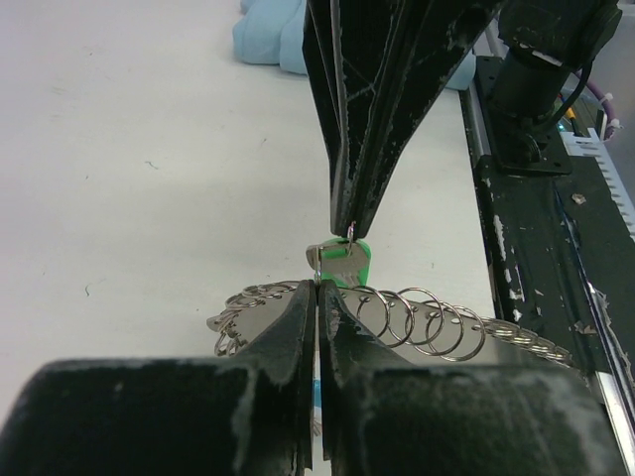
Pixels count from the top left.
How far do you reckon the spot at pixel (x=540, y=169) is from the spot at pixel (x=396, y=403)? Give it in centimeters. 39.3 centimetres
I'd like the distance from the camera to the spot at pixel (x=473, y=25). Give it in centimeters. 9.4 centimetres
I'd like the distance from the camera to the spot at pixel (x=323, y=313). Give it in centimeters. 10.6 centimetres
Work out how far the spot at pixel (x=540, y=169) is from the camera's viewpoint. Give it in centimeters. 36.2 centimetres
